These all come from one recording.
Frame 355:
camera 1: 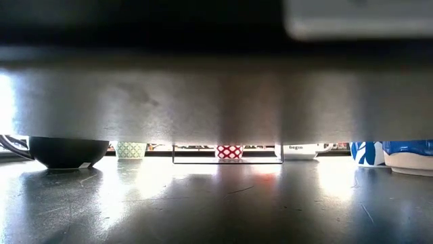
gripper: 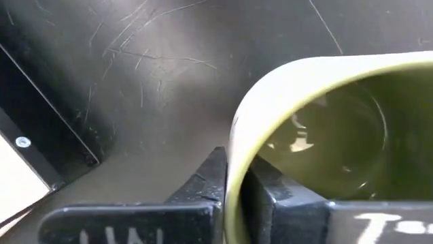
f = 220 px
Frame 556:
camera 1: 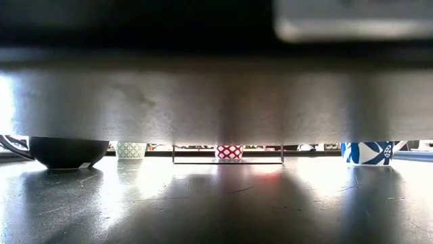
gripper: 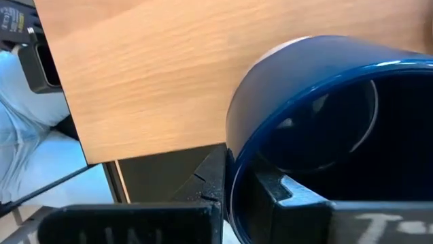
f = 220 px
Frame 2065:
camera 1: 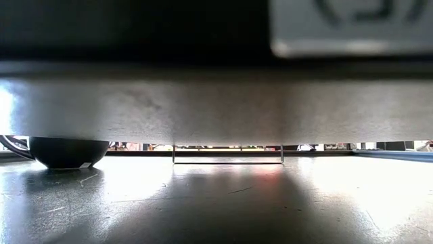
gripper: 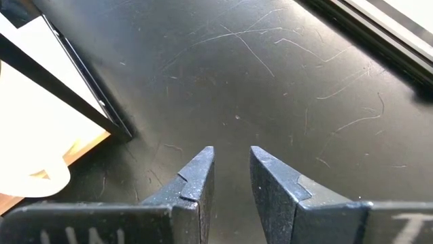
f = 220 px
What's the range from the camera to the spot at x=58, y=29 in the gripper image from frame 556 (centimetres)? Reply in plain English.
That's 20.4 cm.
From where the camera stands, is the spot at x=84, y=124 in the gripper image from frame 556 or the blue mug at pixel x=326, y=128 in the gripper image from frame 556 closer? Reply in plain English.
That would be the blue mug at pixel x=326, y=128 in the gripper image from frame 556.
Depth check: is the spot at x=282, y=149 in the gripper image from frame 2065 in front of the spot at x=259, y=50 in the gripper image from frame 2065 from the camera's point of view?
Yes
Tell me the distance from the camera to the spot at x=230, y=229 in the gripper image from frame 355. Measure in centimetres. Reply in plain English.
Around 7.1 cm.
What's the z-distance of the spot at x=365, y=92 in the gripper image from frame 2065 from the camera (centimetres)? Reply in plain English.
Approximately 26.5 cm.
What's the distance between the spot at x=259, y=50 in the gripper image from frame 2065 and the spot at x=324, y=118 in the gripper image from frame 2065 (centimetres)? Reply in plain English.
The distance is about 12.3 cm.
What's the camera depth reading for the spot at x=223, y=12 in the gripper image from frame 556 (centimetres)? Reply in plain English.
Depth: 16.4 cm.
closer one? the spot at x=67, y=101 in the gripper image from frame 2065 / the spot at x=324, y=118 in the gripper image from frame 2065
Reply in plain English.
The closer one is the spot at x=67, y=101 in the gripper image from frame 2065.
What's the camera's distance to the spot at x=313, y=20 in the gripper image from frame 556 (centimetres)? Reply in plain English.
The depth is 15.3 cm.
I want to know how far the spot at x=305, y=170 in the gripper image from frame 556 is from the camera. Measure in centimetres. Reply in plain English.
That's 15.2 cm.
